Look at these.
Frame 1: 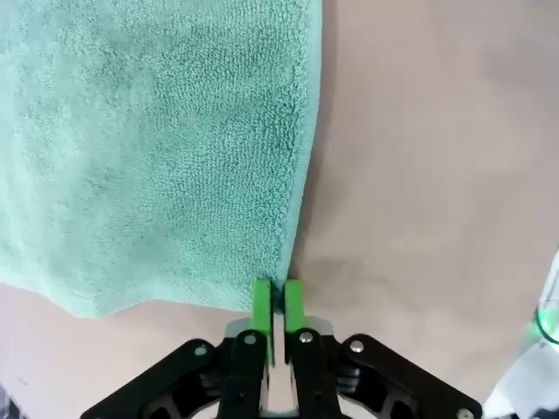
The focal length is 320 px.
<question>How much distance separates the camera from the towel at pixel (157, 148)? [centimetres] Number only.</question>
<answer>13.9</answer>
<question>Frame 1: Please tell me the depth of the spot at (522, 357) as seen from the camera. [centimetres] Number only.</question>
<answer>31.1</answer>
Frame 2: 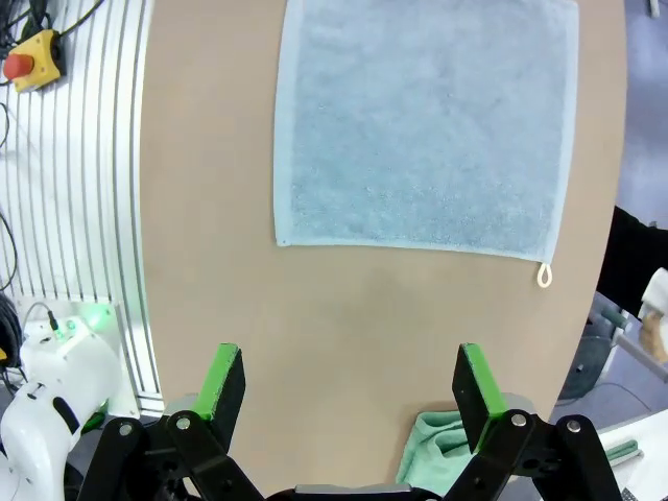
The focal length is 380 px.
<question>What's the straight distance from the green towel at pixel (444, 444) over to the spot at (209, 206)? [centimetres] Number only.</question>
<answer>43.1</answer>
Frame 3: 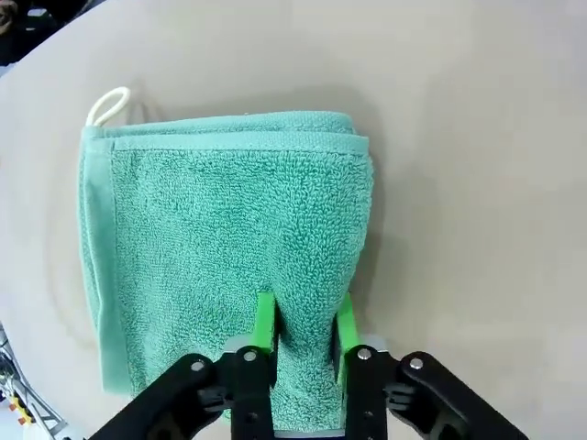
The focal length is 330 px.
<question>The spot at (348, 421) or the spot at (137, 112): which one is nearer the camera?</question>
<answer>spot at (348, 421)</answer>
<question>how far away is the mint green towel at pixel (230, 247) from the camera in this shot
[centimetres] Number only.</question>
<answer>14.3</answer>
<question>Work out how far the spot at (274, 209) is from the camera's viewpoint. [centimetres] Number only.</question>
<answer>12.7</answer>
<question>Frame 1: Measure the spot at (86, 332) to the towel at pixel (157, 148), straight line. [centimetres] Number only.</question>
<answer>15.6</answer>
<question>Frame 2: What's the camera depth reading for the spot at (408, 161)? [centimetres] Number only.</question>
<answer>38.1</answer>
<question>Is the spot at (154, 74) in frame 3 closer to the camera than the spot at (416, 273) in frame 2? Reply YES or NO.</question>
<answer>YES</answer>
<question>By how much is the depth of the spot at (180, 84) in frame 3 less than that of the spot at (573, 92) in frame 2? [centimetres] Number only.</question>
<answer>20.4</answer>
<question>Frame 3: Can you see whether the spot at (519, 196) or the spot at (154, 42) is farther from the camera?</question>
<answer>spot at (154, 42)</answer>
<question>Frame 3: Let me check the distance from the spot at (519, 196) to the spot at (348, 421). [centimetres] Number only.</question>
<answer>10.8</answer>
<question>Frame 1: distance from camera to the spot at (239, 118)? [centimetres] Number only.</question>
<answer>12.9</answer>
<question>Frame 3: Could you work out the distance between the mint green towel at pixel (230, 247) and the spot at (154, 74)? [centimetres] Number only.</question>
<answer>11.4</answer>
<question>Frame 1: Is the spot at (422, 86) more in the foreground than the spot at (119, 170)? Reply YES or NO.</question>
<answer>YES</answer>
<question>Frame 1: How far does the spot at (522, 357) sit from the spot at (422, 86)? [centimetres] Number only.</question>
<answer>42.1</answer>
